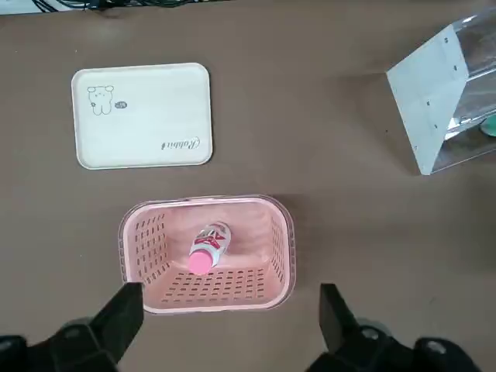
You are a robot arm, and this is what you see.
[request] How far would my fingertips travel in a straight line to get to the small bottle? Answer in cm. Reply in plain English.
[reply] Measured at the fingertips, my distance to the small bottle is 36.8 centimeters.
[request] Does reaching the cap mean moving the hand left or right? Reply in plain English.
[reply] In this image, the cap sits on the gripper's left.
[request] How far ahead of the fingertips is the cap, measured along the gripper's pointing direction? Answer in cm. Reply in plain English.
[reply] The axial distance from the jaws to the cap is 30.8 centimeters.
